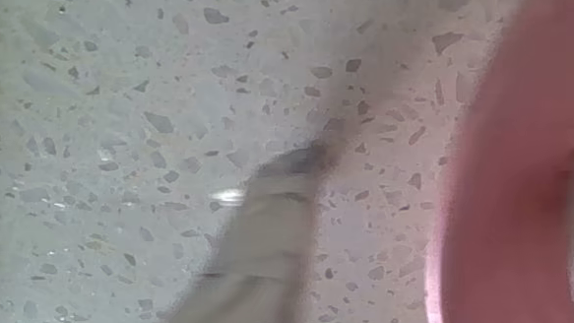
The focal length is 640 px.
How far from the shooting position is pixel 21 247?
0.15 meters

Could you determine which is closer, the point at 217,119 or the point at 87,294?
the point at 217,119

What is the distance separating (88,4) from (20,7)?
1.2 centimetres

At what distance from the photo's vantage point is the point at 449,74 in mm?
115

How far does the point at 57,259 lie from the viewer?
0.15 metres

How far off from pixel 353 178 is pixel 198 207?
0.03 meters

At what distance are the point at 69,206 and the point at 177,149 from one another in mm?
28

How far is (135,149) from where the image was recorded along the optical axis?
5.05 inches

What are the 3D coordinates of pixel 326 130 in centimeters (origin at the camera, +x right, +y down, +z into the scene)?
(0.8, -0.6, 12.2)

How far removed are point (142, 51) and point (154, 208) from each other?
3.5cm

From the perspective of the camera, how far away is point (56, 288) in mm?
152

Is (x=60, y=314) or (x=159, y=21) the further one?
(x=60, y=314)

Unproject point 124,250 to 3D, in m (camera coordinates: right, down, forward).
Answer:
(-0.035, 0.020, 0.144)

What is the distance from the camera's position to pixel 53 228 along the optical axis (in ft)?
0.47

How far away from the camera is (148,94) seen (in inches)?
4.76

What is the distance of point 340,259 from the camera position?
0.458 ft

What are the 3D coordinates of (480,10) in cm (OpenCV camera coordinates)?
(3.3, -2.6, 10.7)

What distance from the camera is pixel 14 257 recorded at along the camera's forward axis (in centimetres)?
14.8

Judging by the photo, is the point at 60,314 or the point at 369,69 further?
the point at 60,314

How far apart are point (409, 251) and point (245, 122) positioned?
46 mm
